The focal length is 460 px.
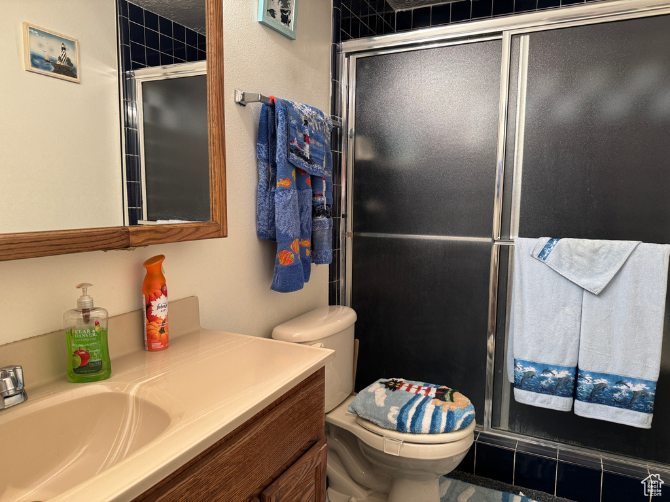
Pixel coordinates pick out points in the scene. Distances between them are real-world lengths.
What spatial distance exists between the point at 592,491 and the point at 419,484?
27.7 inches

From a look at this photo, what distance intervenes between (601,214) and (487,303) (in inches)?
20.6

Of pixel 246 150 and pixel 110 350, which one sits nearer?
pixel 110 350

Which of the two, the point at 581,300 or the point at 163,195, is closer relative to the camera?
the point at 163,195

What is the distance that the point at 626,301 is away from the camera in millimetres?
1595

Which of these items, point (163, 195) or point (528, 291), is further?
point (528, 291)

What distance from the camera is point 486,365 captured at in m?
1.88

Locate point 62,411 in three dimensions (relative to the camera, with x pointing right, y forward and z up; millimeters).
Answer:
(-484, 819, -285)

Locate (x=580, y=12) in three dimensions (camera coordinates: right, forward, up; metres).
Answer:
(0.86, 1.62, 0.84)

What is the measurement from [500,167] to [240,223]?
1.01 metres

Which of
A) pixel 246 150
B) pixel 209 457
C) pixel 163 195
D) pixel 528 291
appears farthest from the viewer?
pixel 528 291

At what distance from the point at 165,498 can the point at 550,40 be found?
1.84 metres

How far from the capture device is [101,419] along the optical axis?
0.85 m

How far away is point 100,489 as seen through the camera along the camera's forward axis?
56cm

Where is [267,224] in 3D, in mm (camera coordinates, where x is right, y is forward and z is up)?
(-223, 1518, 87)

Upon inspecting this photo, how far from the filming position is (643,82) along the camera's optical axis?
5.17 feet

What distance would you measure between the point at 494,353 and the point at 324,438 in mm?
1025

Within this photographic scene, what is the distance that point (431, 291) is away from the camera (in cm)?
194

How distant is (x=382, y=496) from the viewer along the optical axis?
1742 millimetres

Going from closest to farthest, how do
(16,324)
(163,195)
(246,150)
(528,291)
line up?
1. (16,324)
2. (163,195)
3. (246,150)
4. (528,291)

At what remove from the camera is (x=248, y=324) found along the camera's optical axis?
60.1 inches

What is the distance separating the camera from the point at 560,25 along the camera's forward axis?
5.44 ft

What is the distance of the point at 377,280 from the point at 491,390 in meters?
0.65
